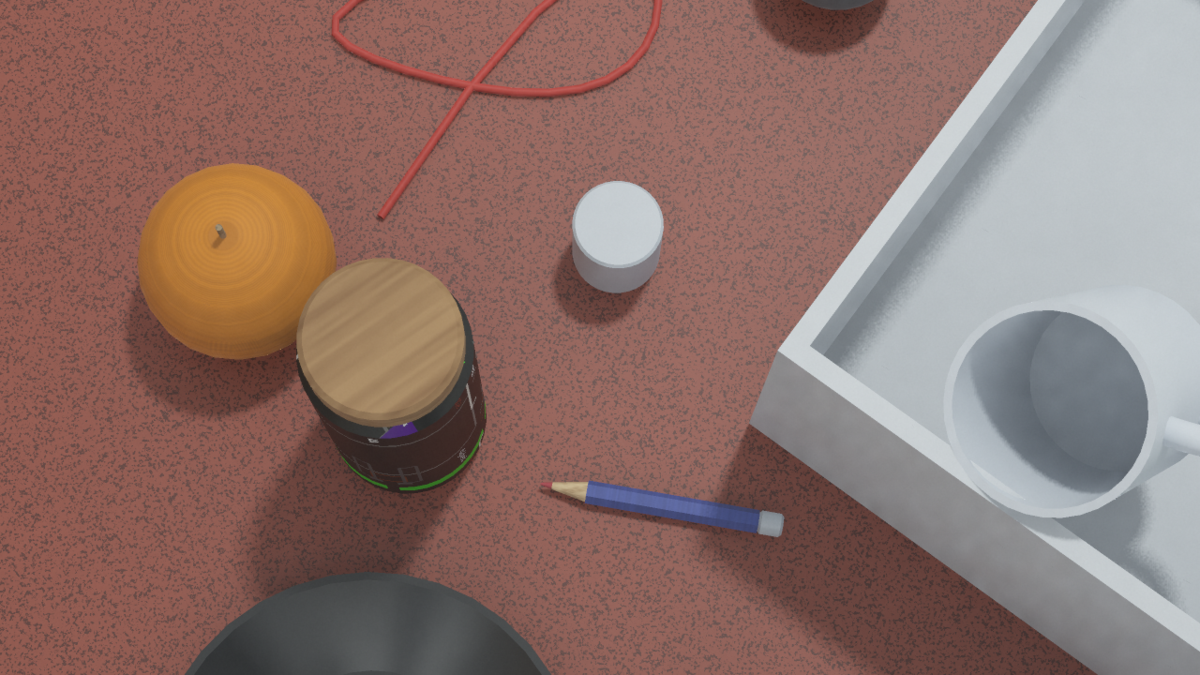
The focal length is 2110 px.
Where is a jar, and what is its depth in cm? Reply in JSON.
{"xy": [393, 374], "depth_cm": 69.6}
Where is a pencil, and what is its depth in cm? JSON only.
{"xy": [672, 506], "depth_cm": 81.3}
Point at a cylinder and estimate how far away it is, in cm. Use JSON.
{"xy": [617, 236], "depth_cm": 80.9}
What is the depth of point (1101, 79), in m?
0.864
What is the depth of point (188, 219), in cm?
77.8
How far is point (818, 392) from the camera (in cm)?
72.5
